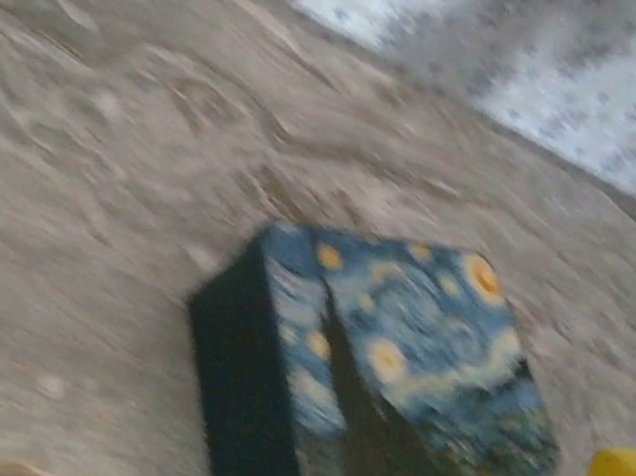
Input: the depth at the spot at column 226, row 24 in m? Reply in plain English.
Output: Relative to the camera, the spot at column 226, row 24 sits at a depth of 0.46 metres.
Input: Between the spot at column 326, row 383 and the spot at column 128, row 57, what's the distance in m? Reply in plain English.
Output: The 3D distance between the spot at column 326, row 383 and the spot at column 128, row 57 comes to 0.24 metres.
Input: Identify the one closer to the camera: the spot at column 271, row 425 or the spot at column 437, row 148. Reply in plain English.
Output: Comparing the spot at column 271, row 425 and the spot at column 437, row 148, the smaller distance from the camera belongs to the spot at column 271, row 425.
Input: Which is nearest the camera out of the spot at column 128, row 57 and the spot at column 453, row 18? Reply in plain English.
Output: Measured from the camera, the closer of the spot at column 128, row 57 and the spot at column 453, row 18 is the spot at column 128, row 57.
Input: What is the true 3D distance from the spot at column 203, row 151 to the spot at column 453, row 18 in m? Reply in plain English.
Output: The spot at column 203, row 151 and the spot at column 453, row 18 sit about 0.29 metres from each other.
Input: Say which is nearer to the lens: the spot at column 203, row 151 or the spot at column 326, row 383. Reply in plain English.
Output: Between the spot at column 203, row 151 and the spot at column 326, row 383, the one more in the foreground is the spot at column 326, row 383.
